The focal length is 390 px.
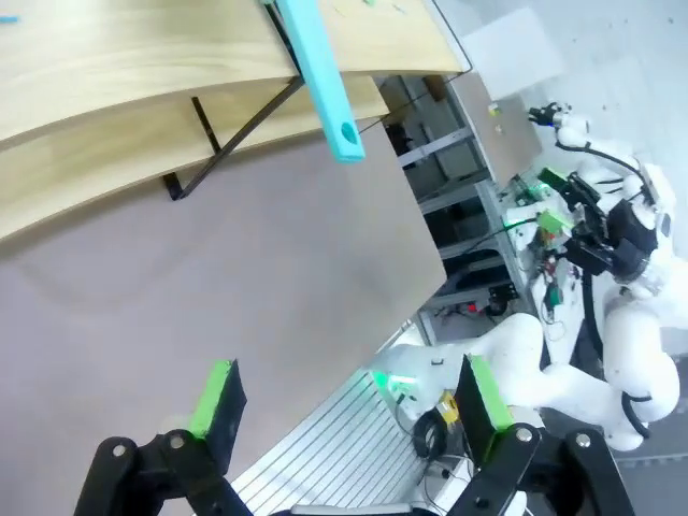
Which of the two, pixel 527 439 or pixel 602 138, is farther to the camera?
pixel 602 138

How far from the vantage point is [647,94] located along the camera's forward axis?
6.948 ft

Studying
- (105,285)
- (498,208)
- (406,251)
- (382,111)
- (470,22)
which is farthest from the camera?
(470,22)

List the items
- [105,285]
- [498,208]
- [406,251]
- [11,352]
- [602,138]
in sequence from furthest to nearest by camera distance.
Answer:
[602,138] → [498,208] → [406,251] → [105,285] → [11,352]

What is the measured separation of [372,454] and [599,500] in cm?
97.8

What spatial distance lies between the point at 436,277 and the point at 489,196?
94.4cm

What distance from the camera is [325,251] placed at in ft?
2.54

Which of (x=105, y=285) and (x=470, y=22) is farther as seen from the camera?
(x=470, y=22)

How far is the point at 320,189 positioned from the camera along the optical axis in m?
0.80

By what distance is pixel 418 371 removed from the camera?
0.95 meters

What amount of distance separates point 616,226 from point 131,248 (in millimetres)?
663

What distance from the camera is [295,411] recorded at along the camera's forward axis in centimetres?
65.1

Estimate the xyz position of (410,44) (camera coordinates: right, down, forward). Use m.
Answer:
(0.095, -0.317, 0.498)

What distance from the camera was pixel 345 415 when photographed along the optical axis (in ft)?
2.97

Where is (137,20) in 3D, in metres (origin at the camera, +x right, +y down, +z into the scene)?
(-0.155, -0.182, 0.223)

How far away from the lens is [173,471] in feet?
0.29

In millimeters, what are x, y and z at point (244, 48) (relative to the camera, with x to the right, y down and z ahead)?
(-85, -183, 291)

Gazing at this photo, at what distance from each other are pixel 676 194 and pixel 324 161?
306.9 centimetres

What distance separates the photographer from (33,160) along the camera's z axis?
302mm

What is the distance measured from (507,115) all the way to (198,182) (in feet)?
6.74

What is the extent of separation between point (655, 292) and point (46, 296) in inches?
32.29

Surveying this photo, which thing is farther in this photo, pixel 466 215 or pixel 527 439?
pixel 466 215

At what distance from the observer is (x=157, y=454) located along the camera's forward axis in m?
0.10
